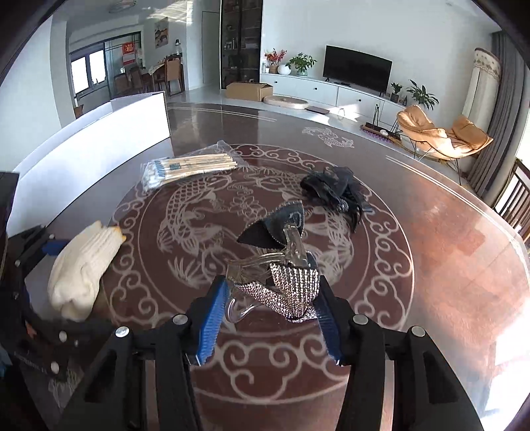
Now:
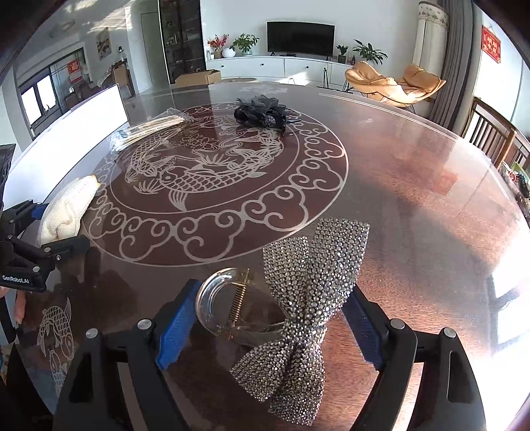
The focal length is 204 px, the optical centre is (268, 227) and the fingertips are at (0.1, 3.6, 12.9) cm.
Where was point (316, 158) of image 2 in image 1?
[385, 277]
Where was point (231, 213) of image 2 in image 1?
[287, 349]
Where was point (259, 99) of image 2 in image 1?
[333, 168]
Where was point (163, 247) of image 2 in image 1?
[206, 371]
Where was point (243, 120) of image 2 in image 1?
[310, 195]
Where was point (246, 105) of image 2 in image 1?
[319, 179]
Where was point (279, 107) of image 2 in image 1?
[353, 186]
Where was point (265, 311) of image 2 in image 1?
out of view
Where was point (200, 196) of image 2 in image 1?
[253, 315]
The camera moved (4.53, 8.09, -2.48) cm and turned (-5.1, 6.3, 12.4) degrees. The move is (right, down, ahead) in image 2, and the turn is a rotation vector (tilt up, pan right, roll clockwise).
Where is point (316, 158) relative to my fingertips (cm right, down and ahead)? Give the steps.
Match in image 1: (385, 277)
Lens distortion: too large to triangulate
Estimated depth ~ 20.1 cm
Right of the camera ~ 5.0 cm
Down from the camera ~ -7.2 cm
From the fingertips = (right, down, depth) - fingertips = (5.0, -7.2, 20.1) - (0.1, 3.6, 12.9) = (4.9, -10.8, 7.2) cm
Between the fingers? no
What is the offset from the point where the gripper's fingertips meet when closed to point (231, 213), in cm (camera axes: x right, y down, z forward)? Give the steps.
Match in image 1: (287, 349)
Lens distortion: too large to triangulate
Estimated depth ~ 15.6 cm
Right of the camera = (x - centre x) * depth / focal length = (231 - 268) * 15.6 / 204 = -2.8 cm
Down from the camera = (y - centre y) * depth / focal length = (213 - 227) * 15.6 / 204 = -1.1 cm
From the fingertips = (right, down, depth) - fingertips = (-2.8, -1.1, 15.6) - (0.1, 3.6, 12.9) = (-2.9, -4.7, 2.7) cm
Between the fingers? no
